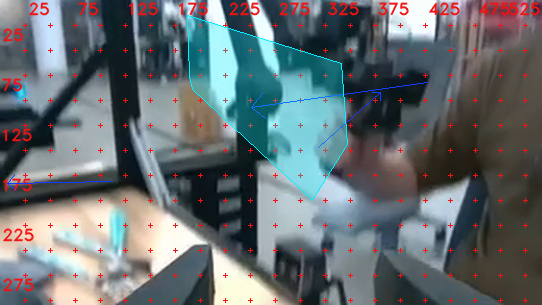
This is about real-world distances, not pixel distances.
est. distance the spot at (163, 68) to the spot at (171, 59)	3.8 in
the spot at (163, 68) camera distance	156.8 in
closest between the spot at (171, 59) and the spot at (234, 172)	The spot at (234, 172)
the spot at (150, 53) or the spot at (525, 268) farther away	The spot at (150, 53)
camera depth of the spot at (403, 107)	21.0 in
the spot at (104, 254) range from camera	21.7 in
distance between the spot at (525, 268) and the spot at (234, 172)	18.5 in
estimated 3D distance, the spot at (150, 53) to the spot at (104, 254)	141.6 in
